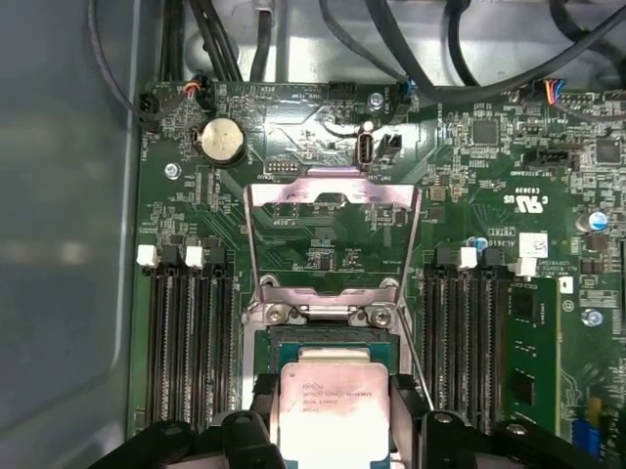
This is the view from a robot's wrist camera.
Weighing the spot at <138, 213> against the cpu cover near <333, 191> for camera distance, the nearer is the cpu cover near <333, 191>.
